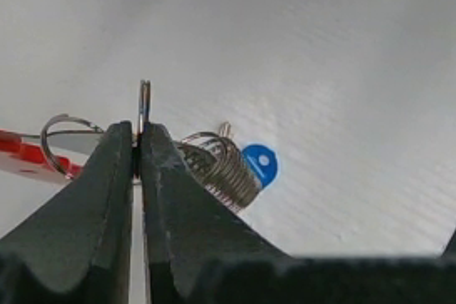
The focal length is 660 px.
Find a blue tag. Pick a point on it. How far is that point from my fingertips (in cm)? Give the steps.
Where the fingertips would meet: at (136, 137), depth ≈ 14.9 cm
Blue tag: at (258, 166), depth ≈ 33.9 cm
Ahead = object depth − fingertip depth = 33.9 − 14.9 = 19.0 cm
Right of the fingertips ≈ 6.1 cm
Down from the fingertips ≈ 3.7 cm
Total distance = √(ahead² + right² + down²) = √(19.0² + 6.1² + 3.7²) = 20.3 cm
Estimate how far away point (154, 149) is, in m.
0.125
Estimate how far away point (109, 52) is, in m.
0.362
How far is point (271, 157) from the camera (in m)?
0.340
